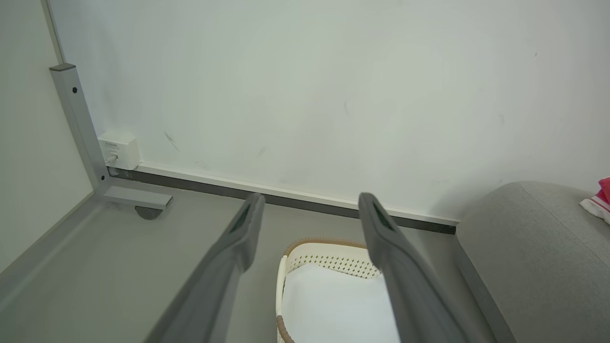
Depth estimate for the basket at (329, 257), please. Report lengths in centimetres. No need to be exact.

55 centimetres

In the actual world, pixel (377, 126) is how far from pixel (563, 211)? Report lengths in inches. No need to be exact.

18 inches

